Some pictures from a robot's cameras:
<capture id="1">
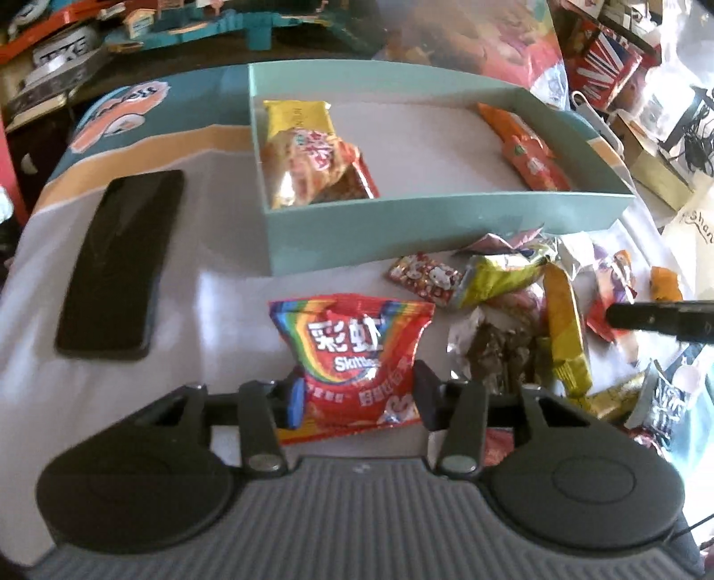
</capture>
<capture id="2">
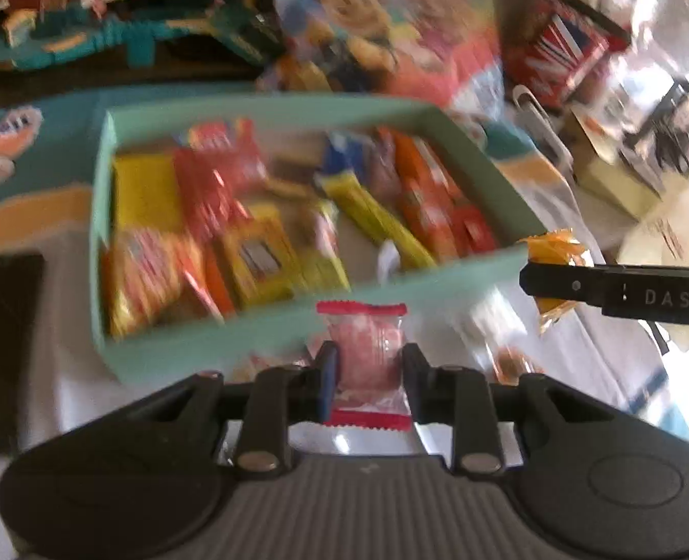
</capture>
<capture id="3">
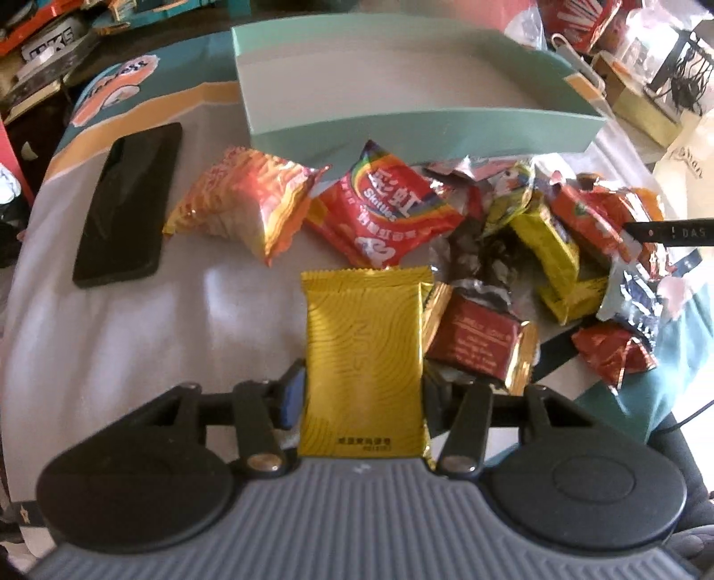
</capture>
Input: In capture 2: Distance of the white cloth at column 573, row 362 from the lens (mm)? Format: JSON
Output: {"value_mm": 321}
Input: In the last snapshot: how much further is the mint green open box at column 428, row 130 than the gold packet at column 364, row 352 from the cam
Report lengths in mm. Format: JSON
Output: {"value_mm": 90}
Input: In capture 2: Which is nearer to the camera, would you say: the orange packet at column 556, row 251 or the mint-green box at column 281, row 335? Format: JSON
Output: {"value": "orange packet"}
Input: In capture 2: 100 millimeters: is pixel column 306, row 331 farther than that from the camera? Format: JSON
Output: {"value": true}
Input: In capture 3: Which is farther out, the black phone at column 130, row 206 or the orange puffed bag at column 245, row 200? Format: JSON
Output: {"value": "black phone"}
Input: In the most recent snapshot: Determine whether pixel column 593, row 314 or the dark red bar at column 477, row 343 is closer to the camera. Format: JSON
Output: {"value": "dark red bar at column 477, row 343"}
